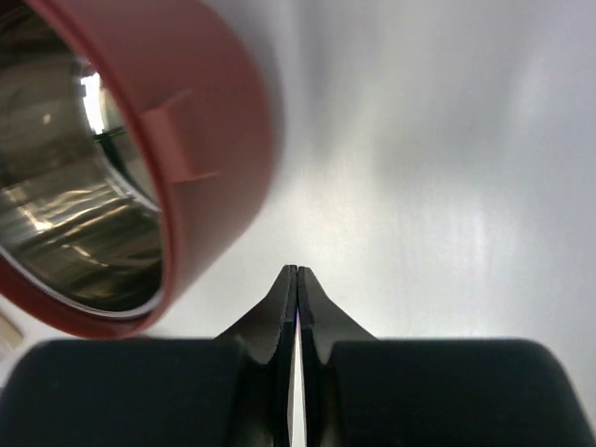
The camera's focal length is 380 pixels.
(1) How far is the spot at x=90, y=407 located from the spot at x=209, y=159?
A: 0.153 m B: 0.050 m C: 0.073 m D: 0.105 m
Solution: D: 0.105 m
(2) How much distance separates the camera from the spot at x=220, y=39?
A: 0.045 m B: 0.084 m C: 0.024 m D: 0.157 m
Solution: D: 0.157 m
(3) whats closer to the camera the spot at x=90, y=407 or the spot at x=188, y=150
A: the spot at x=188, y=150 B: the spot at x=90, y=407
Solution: B: the spot at x=90, y=407
